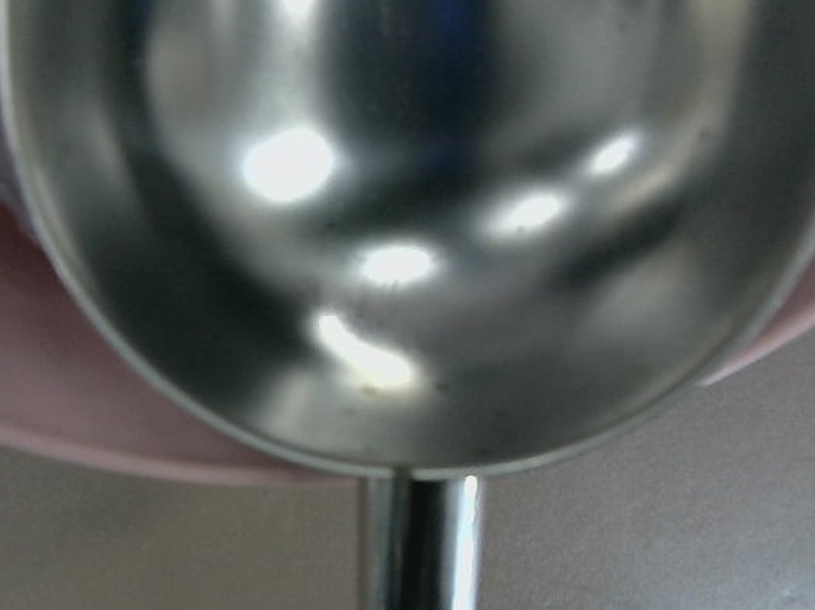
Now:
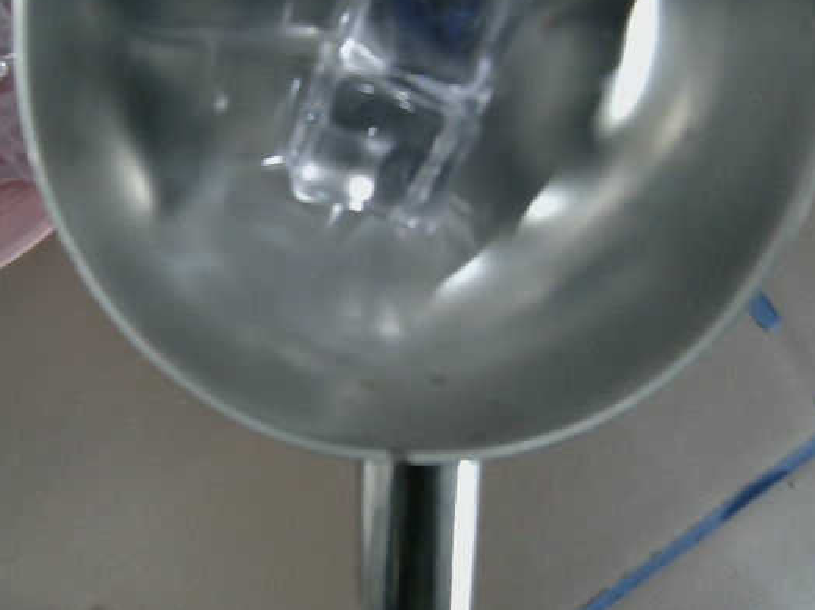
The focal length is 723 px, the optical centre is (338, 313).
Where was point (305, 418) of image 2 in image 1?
moved
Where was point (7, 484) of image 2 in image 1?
[123, 578]
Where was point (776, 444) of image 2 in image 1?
out of view
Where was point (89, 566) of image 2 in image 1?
out of view
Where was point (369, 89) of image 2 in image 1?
out of view
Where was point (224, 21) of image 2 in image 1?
out of view
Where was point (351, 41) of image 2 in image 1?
out of view
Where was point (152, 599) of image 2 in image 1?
out of view
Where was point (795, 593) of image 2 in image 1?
out of view
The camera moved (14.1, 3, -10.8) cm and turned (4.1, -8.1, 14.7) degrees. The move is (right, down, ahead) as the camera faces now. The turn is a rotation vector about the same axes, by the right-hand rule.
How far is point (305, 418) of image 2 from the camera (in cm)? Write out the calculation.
In image 1: it moved, so can't triangulate
Estimated depth ≈ 10.8 cm
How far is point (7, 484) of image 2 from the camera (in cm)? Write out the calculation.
In image 1: (123, 578)
Lens distortion: small
With the camera's turn undone = (123, 578) rotated by (-4.1, 8.1, -14.7) degrees = (305, 664)
Parallax in x = 305 − 7 = 298 px
Pixels from centre = 305 − 338 = -33 px
Depth = (focal length × move right − pixels from centre × move ahead) ÷ parallax = (723 × 14.1 − (-33) × (-10.8)) ÷ 298 = (10194.3 − 356.4) ÷ 298 = 9837.9 ÷ 298 = 33.0 cm
